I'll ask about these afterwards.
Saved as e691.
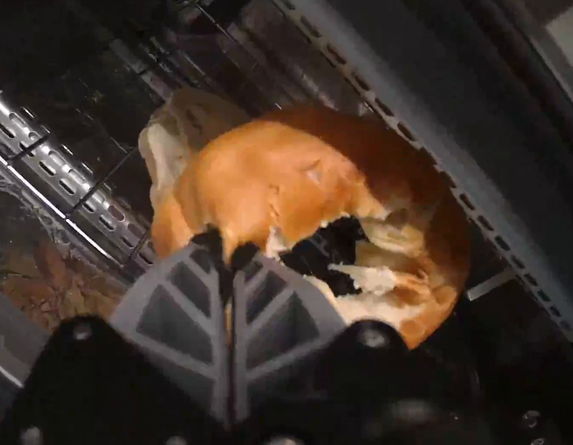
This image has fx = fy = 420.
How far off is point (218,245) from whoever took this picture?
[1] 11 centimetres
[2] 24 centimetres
[1] 11 centimetres
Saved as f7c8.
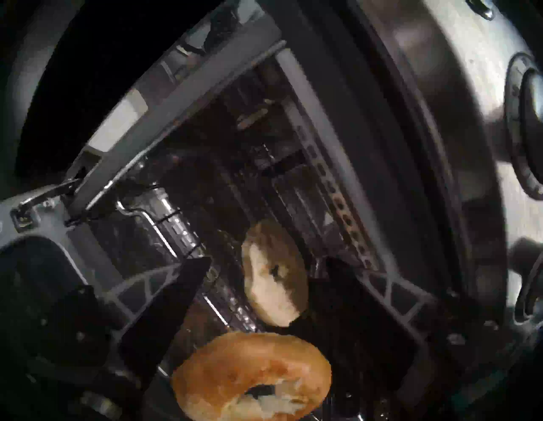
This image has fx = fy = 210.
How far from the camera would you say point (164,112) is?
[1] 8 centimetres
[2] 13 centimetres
[1] 8 centimetres
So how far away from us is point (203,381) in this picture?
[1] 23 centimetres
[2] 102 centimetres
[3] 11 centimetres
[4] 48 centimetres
[3] 11 centimetres
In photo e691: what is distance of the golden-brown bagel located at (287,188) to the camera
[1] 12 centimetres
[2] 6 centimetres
[1] 12 centimetres
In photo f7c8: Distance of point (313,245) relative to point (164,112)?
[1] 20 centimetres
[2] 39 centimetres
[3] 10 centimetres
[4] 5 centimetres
[2] 39 centimetres
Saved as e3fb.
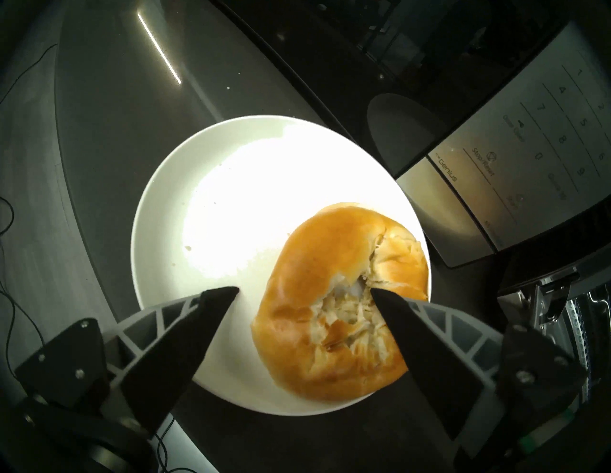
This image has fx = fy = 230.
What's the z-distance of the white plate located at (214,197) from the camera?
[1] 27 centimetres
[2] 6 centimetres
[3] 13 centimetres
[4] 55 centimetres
[3] 13 centimetres
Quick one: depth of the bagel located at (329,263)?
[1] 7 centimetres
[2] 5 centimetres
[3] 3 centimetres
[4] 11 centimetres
[4] 11 centimetres
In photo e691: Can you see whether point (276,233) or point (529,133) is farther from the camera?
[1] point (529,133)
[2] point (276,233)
[2] point (276,233)
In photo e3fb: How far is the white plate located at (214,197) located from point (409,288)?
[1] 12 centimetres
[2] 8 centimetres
[1] 12 centimetres
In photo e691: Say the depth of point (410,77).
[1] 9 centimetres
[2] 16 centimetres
[1] 9 centimetres
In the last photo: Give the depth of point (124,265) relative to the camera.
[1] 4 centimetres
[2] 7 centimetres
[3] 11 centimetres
[3] 11 centimetres
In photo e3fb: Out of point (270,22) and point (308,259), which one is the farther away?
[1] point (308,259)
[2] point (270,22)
[2] point (270,22)
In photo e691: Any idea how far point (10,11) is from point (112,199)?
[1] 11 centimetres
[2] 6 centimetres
[1] 11 centimetres
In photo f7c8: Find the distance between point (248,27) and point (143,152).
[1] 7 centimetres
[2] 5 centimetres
[1] 7 centimetres
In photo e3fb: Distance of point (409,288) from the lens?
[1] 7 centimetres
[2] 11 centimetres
[2] 11 centimetres
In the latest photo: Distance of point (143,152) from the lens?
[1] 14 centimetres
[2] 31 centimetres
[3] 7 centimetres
[1] 14 centimetres
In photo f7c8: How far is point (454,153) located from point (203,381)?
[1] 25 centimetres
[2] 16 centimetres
[2] 16 centimetres
